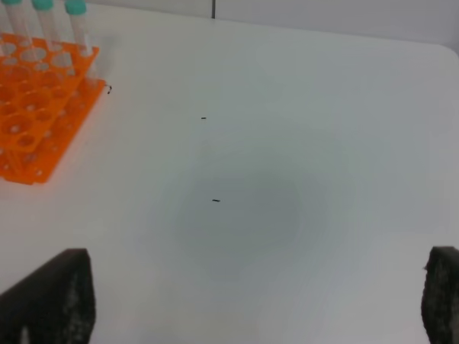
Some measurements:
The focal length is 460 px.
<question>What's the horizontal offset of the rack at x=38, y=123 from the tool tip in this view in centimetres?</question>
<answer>19.1cm to the left.</answer>
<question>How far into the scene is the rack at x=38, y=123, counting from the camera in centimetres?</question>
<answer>About 45.1cm.</answer>
